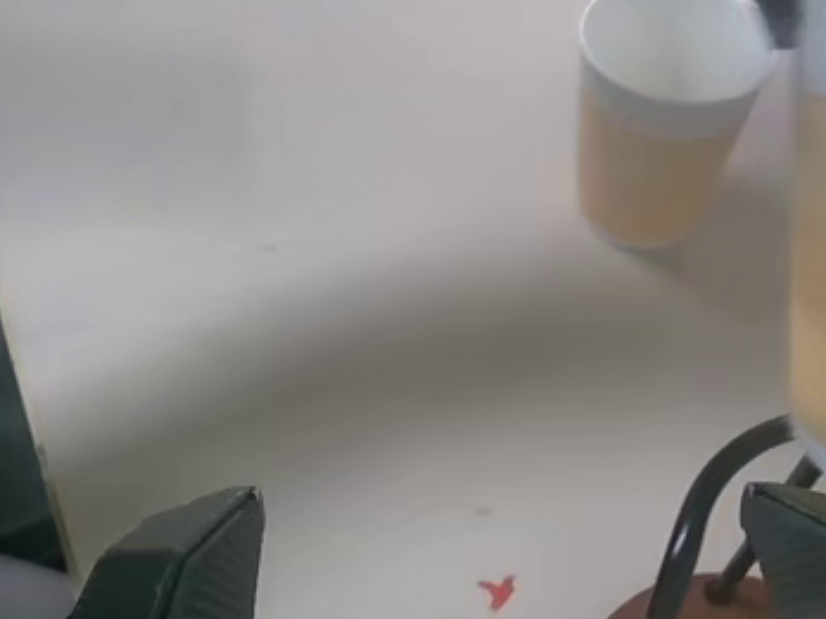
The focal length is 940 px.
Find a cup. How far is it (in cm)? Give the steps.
Position in the image: (677, 50)
Edges: (580, 111), (746, 111)
Span in the image = 746 - 580 = 166 px
Physical span ~ 6.0 cm
Depth = focal length * physical span / span in the image = 940 * 6.0 / 166 = 34.0 cm
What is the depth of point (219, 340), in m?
0.375
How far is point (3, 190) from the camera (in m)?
0.417
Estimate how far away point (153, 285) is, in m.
0.390
